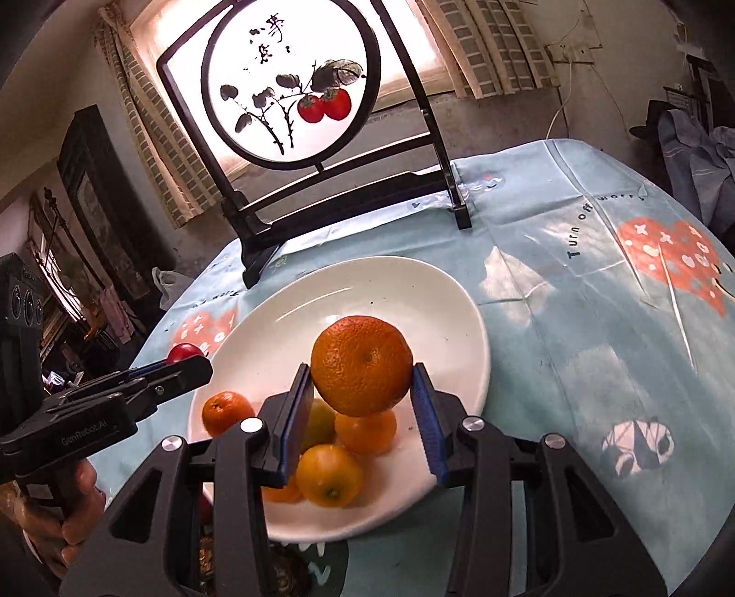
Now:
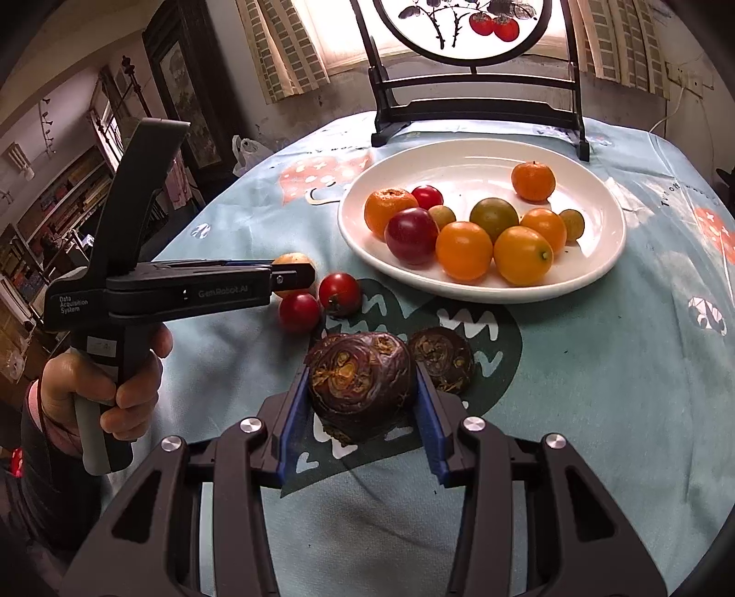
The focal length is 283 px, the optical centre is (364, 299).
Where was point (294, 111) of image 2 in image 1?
[202, 229]
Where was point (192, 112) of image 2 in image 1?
[113, 247]
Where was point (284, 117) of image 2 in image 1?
[195, 237]
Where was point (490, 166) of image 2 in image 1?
[339, 302]
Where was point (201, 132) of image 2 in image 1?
[127, 265]
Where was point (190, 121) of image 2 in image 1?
[114, 254]
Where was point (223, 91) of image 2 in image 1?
[136, 220]
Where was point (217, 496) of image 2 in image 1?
on the gripper
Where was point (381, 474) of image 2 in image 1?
out of view
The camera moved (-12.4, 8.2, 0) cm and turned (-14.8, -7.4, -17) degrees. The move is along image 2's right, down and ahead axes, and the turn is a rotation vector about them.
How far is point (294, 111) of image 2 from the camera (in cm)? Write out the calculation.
In image 1: (202, 229)
Lens distortion: too large to triangulate
Depth ≈ 117.5 cm
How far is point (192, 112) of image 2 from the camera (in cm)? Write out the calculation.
In image 1: (113, 247)
Lens distortion: too large to triangulate
Depth ≈ 115.1 cm
